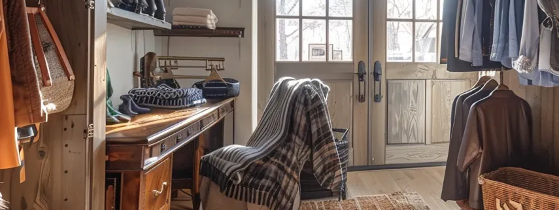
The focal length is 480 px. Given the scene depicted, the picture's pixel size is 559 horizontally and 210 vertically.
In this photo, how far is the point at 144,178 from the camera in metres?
1.75

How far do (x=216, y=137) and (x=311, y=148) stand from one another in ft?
2.80

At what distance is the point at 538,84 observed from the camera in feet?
6.94

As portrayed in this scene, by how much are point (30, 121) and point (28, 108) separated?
3cm

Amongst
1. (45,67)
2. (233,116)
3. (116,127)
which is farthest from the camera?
(233,116)

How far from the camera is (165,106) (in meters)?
2.60

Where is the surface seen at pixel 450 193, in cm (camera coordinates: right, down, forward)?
(97, 51, 262)

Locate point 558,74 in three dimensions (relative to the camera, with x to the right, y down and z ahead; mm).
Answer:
(1190, -133, 1869)

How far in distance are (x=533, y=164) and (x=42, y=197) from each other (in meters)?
2.31

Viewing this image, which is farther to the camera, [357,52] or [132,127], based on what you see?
[357,52]

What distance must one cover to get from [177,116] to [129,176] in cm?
59

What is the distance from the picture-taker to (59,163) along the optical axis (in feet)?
5.25

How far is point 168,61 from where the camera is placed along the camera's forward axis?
12.2 feet

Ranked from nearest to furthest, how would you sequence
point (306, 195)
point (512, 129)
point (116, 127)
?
point (116, 127), point (512, 129), point (306, 195)

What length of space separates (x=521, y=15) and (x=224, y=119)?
223 centimetres

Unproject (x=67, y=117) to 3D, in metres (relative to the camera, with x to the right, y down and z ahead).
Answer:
(-0.58, 0.04, 1.59)

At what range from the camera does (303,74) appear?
13.2 ft

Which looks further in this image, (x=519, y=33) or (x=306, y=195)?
(x=306, y=195)

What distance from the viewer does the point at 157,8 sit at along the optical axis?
118 inches

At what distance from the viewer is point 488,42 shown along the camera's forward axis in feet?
8.19

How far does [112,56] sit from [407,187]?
203 cm

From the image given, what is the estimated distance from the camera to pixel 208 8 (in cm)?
372
